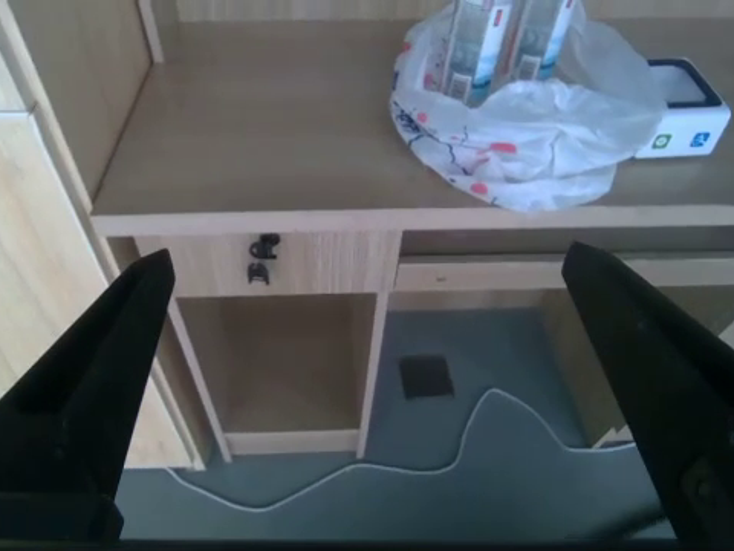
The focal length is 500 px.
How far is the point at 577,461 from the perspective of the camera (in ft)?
3.533

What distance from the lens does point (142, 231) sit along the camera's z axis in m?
0.488

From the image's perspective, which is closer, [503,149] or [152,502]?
[503,149]

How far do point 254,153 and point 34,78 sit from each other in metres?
0.222

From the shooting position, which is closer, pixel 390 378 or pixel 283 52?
pixel 283 52

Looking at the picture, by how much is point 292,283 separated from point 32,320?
318 millimetres

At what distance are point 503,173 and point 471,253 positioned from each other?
0.418 ft

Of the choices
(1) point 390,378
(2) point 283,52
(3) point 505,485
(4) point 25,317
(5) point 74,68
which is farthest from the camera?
(1) point 390,378

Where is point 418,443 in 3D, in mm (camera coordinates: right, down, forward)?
(103, 349, 1056)

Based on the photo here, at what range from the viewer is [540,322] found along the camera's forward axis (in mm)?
1281

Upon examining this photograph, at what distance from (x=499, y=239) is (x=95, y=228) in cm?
45.4

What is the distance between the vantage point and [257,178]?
527 millimetres

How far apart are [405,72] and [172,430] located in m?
0.646

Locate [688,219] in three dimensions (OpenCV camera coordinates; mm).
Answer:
(335, -58, 565)

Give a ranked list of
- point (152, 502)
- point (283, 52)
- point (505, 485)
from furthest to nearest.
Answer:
point (505, 485), point (152, 502), point (283, 52)

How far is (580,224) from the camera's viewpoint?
551 mm

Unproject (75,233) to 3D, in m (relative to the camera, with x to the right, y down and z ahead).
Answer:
(-0.296, -0.043, 0.486)

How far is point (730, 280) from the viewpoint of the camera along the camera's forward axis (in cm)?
67.7

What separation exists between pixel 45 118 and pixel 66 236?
0.126m

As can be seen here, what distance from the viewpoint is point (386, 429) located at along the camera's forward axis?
1.066 meters

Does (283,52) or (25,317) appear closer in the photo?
(25,317)

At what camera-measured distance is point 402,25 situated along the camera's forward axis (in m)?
0.792

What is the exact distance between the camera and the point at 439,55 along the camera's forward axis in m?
0.550
